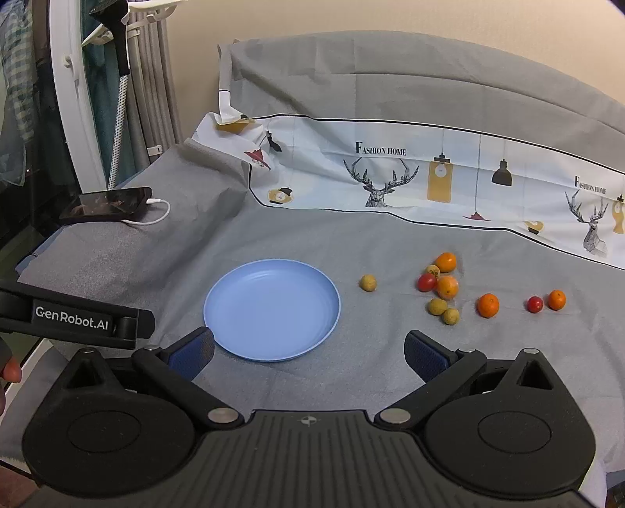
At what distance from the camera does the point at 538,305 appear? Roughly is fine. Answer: 38 centimeters
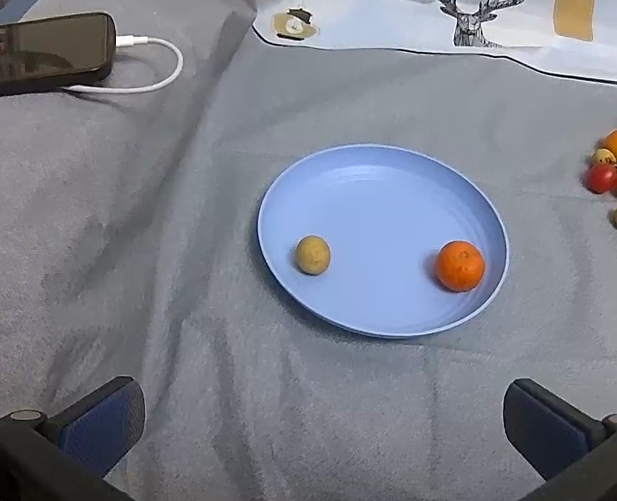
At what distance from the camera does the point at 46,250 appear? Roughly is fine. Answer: 26 centimeters
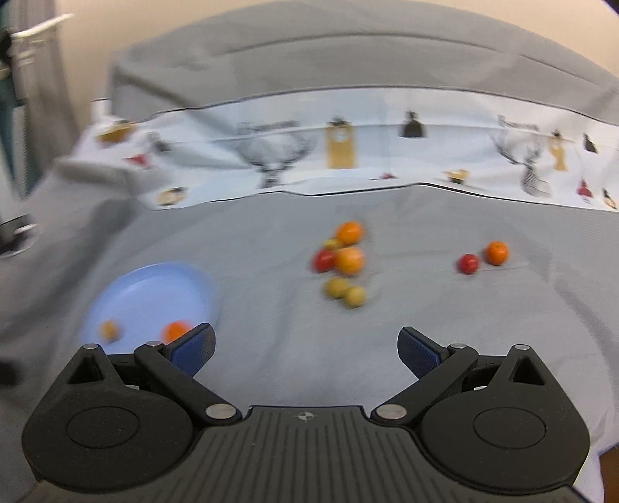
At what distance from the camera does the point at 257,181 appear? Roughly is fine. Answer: 61 centimeters
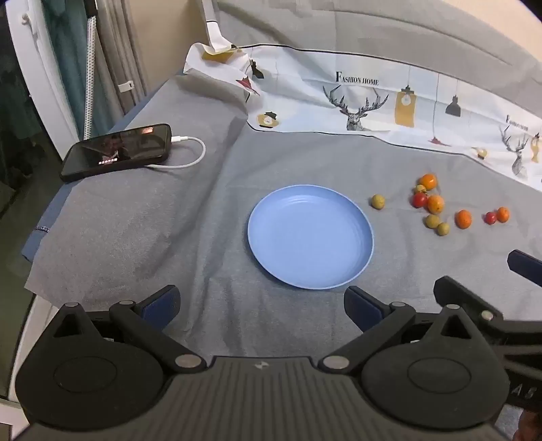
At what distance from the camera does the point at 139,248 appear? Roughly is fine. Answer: 24 centimeters
